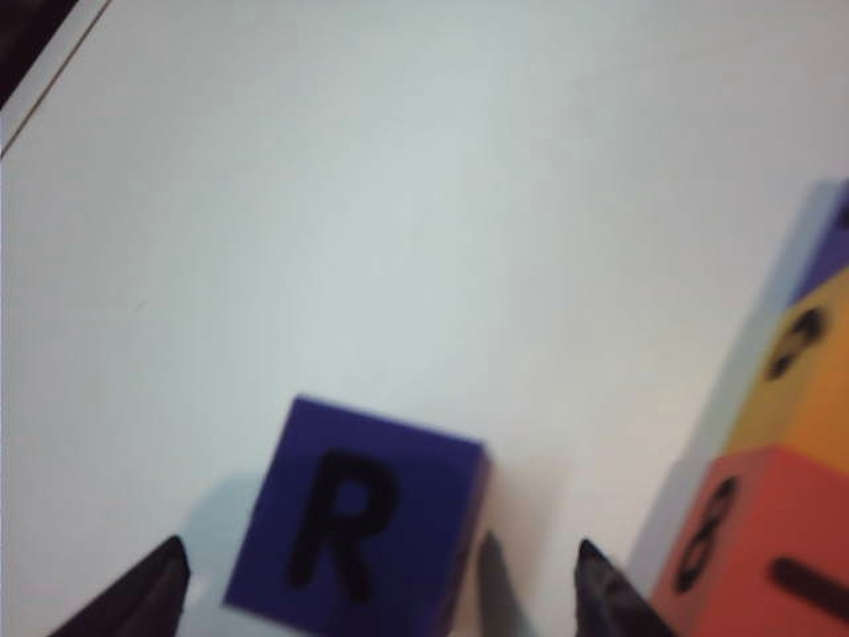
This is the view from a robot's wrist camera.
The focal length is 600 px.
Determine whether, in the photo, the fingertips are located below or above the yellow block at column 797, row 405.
In the photo, the fingertips are below the yellow block at column 797, row 405.
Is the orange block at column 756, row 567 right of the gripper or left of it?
The answer is right.
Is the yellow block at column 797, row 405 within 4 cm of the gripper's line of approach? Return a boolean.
False
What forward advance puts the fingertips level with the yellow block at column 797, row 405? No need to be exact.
Roughly 5 cm ahead of the tips.
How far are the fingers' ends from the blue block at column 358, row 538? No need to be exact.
The fingertips are 5 cm from the blue block at column 358, row 538.
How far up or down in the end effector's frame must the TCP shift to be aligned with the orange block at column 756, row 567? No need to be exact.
The TCP, moving up or down in the gripper's own frame to center on the orange block at column 756, row 567, needs to go 3 cm down.
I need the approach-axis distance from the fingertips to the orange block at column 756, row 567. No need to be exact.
It's 2 cm.
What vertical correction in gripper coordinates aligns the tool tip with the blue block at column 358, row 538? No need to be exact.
The TCP, moving up or down in the gripper's frame to center on the blue block at column 358, row 538, needs to go 3 cm down.
